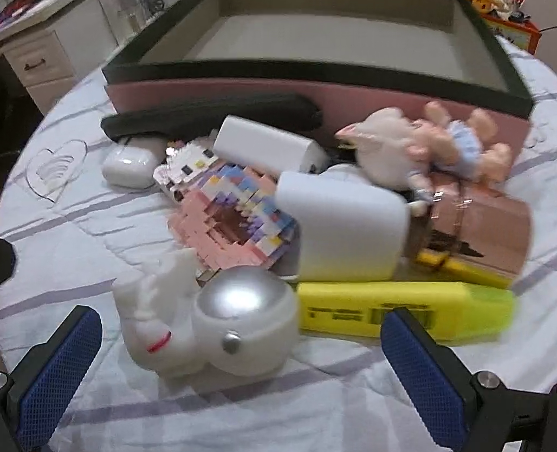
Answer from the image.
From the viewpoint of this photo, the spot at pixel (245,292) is 5 in away.
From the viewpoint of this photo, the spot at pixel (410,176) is 6 in away.
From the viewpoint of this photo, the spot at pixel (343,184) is 5 in away.
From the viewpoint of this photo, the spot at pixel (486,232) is 5 in away.
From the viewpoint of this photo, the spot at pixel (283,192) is 5 in away.
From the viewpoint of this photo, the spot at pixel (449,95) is 6 in away.
